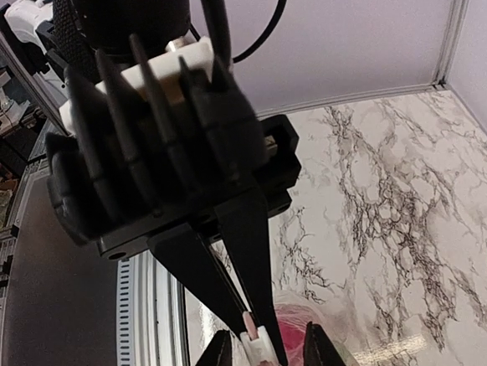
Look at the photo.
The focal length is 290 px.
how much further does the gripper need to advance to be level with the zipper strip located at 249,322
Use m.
Approximately 0.015 meters.
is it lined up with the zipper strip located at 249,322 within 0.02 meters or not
Yes
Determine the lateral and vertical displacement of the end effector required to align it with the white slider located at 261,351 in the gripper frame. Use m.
Move 0.001 meters to the left and 0.022 meters down.
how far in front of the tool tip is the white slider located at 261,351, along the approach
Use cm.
Still 1.0 centimeters.
